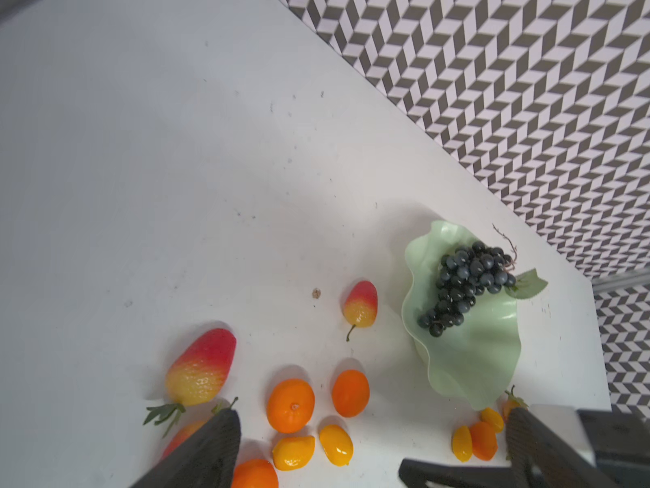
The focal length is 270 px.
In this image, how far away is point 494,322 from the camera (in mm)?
374

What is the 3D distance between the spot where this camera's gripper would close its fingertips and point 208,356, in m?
0.179

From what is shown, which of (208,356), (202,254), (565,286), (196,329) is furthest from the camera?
(565,286)

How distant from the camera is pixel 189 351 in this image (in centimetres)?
23.4

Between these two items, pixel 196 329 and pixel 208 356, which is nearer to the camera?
pixel 208 356

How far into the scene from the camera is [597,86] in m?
0.388

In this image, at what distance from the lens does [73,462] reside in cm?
19.9

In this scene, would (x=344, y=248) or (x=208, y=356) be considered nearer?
(x=208, y=356)

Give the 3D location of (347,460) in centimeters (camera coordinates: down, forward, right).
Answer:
(19.8, 25.7, 2.2)

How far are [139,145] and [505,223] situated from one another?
24.93 inches

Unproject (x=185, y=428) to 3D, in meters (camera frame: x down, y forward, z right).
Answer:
(0.140, 0.229, -0.112)

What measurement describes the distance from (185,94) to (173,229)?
149mm

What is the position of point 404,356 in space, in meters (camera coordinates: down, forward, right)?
(0.136, 0.338, 0.104)

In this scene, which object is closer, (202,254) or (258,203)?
(202,254)

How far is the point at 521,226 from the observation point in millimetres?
585

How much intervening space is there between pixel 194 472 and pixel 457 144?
0.597 metres

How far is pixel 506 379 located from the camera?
32.4cm

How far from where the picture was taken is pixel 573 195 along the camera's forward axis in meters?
0.532

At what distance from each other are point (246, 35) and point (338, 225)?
0.270 meters

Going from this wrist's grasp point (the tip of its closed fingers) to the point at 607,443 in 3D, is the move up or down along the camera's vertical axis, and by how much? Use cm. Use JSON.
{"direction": "down", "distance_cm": 2.2}

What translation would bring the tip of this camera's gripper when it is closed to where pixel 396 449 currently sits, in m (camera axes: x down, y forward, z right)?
(0.165, 0.203, 0.071)

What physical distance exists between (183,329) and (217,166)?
0.522 ft

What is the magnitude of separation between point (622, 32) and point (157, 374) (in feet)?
2.159

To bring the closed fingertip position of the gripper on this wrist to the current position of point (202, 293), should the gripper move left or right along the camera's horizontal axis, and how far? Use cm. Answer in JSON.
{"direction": "left", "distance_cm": 12.2}

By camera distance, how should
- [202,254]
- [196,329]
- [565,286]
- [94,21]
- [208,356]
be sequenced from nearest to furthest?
[208,356], [196,329], [202,254], [94,21], [565,286]

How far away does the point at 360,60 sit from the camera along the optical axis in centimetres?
47.4

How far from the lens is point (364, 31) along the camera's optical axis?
17.29 inches
